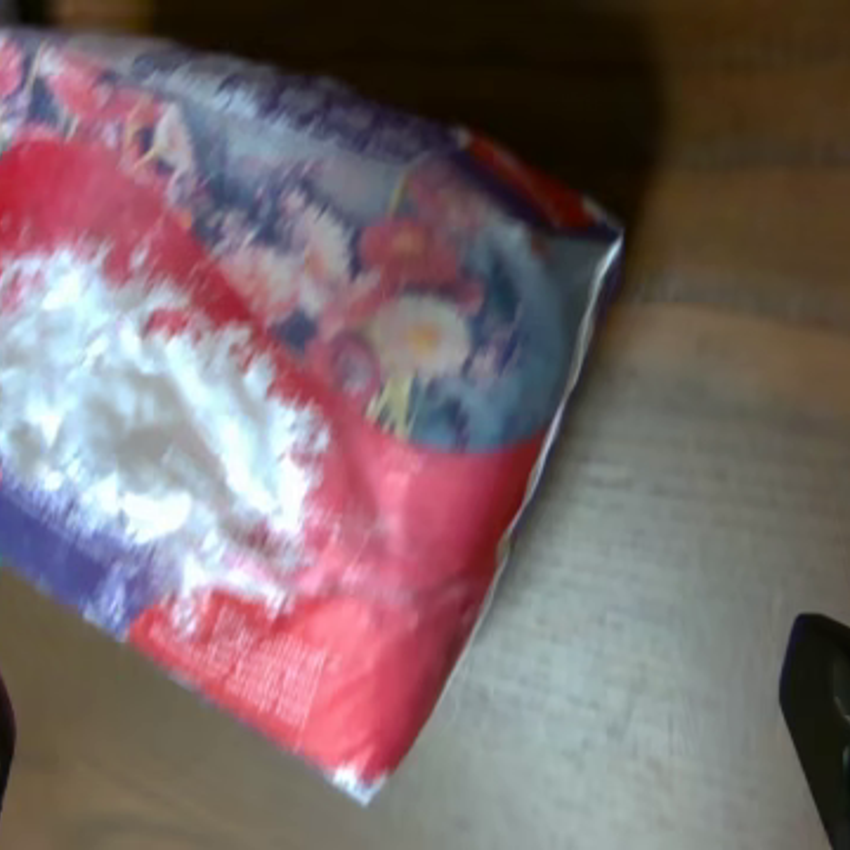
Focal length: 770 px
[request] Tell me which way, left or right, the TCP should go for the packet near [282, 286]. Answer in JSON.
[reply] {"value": "left"}
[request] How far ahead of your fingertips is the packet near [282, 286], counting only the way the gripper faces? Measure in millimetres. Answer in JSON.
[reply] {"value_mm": 49}
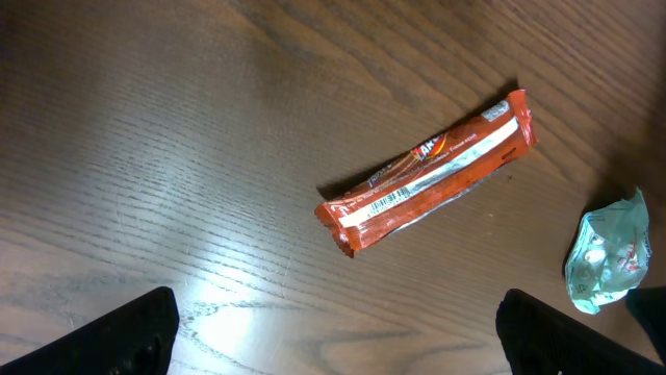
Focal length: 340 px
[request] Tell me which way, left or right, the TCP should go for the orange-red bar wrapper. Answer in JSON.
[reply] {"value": "right"}
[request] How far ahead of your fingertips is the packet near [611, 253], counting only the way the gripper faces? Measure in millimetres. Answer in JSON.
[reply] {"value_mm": 172}
